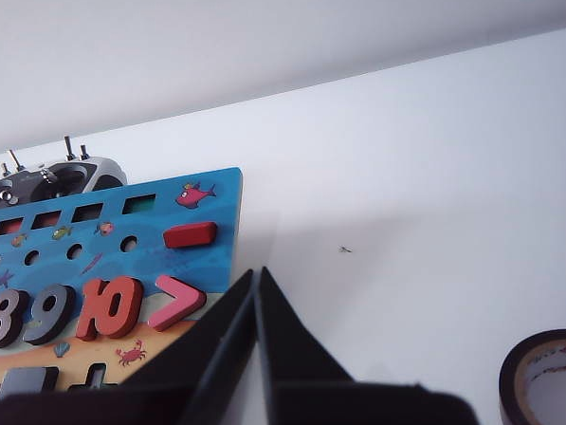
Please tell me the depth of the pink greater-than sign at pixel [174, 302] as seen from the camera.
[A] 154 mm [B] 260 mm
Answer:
[B] 260 mm
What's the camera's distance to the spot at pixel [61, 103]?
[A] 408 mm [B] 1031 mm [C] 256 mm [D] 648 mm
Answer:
[D] 648 mm
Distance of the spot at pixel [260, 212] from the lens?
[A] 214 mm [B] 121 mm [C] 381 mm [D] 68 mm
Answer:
[C] 381 mm
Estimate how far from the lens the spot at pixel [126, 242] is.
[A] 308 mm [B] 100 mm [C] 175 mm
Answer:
[A] 308 mm
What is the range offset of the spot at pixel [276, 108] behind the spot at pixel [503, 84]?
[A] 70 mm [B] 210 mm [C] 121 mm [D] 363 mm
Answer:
[C] 121 mm
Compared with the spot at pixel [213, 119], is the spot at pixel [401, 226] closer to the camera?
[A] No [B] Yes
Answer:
[B] Yes
